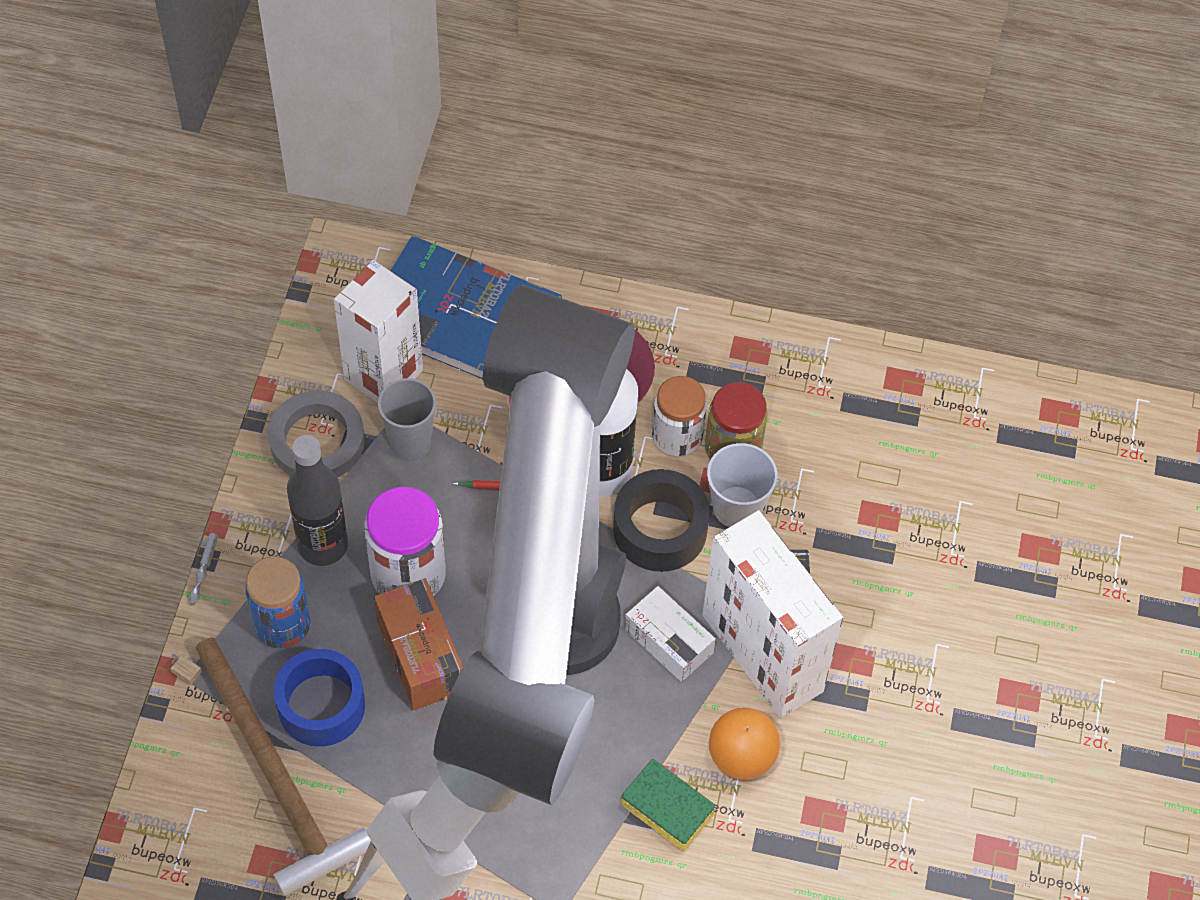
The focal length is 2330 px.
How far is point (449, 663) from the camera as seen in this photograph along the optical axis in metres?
2.614

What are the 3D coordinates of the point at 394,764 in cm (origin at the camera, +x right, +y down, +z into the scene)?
(-23.2, 35.5, 262.5)

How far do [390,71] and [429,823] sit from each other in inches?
74.53

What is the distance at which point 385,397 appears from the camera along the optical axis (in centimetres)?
276.3

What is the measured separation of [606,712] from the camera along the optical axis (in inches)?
104.85

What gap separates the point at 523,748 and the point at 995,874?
0.802 m

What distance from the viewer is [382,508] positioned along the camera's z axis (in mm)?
2626

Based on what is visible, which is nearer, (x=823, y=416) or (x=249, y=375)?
(x=823, y=416)

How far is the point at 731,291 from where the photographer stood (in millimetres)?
4006

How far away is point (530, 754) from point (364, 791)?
658mm

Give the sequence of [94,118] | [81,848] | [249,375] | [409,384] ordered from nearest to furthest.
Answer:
[409,384]
[81,848]
[249,375]
[94,118]

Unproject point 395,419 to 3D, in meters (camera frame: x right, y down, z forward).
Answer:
(-0.247, -0.037, 2.812)

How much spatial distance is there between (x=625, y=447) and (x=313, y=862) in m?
0.596

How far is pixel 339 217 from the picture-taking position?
4062mm

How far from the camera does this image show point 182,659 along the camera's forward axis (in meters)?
2.669

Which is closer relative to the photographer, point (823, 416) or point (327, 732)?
point (327, 732)

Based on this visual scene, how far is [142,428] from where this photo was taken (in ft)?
12.607
